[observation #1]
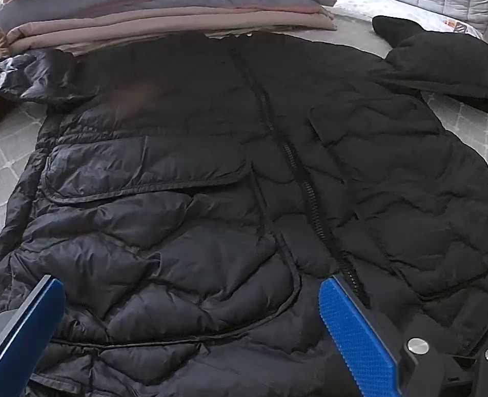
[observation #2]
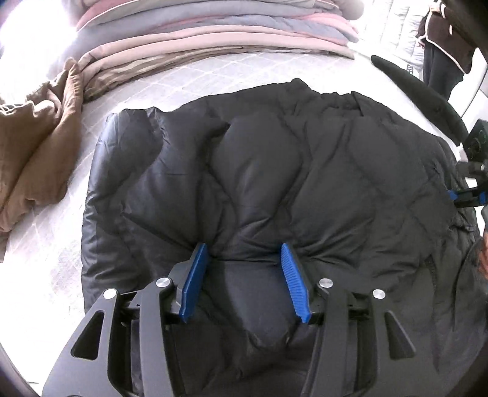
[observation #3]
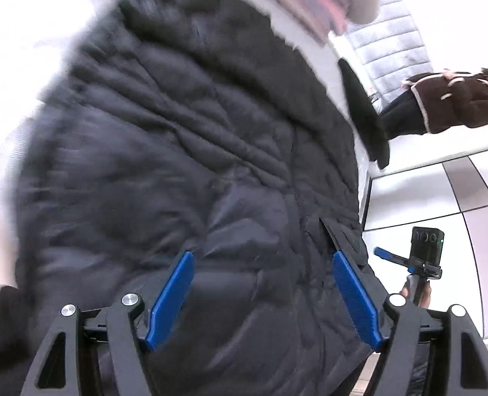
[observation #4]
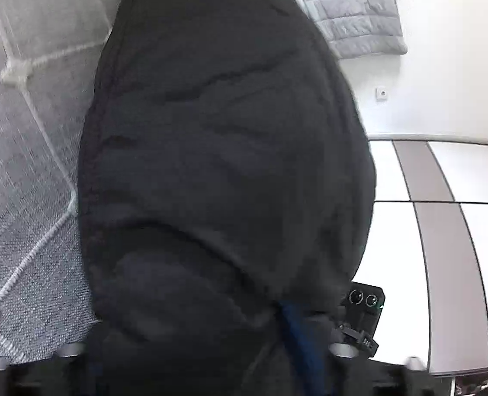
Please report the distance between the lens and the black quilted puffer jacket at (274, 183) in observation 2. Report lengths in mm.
128
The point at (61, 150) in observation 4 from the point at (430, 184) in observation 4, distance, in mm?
1881
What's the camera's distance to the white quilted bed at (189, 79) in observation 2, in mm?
286
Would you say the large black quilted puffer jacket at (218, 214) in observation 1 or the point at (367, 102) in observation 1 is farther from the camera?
point at (367, 102) in observation 1
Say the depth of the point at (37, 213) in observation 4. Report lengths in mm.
112
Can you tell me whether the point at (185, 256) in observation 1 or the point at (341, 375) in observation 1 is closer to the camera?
point at (341, 375) in observation 1
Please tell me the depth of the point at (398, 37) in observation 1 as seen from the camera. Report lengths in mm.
705
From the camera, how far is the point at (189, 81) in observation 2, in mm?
284
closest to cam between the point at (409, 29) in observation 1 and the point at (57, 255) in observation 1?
point at (57, 255) in observation 1
